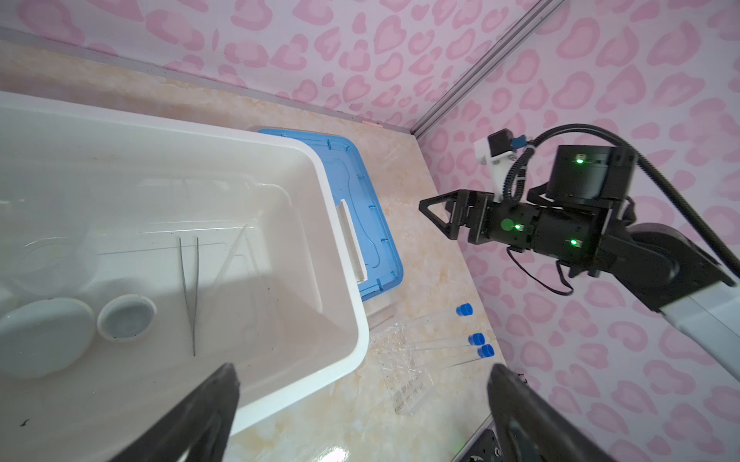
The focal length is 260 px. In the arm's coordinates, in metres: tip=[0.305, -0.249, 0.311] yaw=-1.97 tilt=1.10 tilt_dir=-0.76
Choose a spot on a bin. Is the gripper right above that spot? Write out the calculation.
Bin: at (295, 223)
Going straight down, the gripper lands at: (212, 388)
Offset right in the image: about 0.039 m
Offset up in the image: about 0.174 m
Image right, in the arm's axes = (cos(yaw), sin(yaw)) = (cos(-1.97), sin(-1.97)) = (-0.389, -0.921)
Image up, in the arm's axes = (-sin(yaw), cos(yaw)) = (0.921, -0.389)
Move = offset right * image right + offset up * image up = 0.039 * (-0.389, -0.921) + 0.174 * (0.921, -0.389) = (0.145, -0.104) m
Goal = tip + move = (0.305, -0.249) + (0.145, -0.104) = (0.450, -0.353) m
Length of the move = sqrt(0.145^2 + (-0.104)^2) = 0.178 m
Lined up (within 0.02 m)? 0.178 >= 0.02, so no
